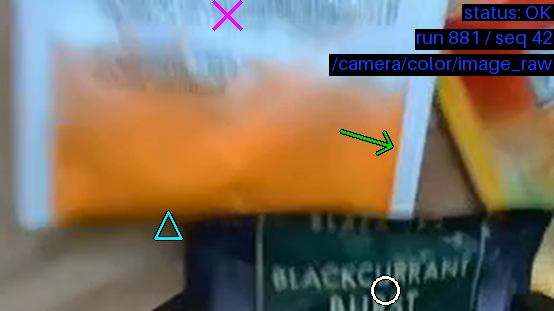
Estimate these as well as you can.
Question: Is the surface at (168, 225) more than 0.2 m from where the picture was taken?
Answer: No.

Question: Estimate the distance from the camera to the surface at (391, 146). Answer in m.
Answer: 0.114

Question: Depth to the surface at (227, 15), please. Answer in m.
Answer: 0.104

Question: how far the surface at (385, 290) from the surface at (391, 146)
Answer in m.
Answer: 0.026

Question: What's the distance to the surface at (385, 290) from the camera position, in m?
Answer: 0.120

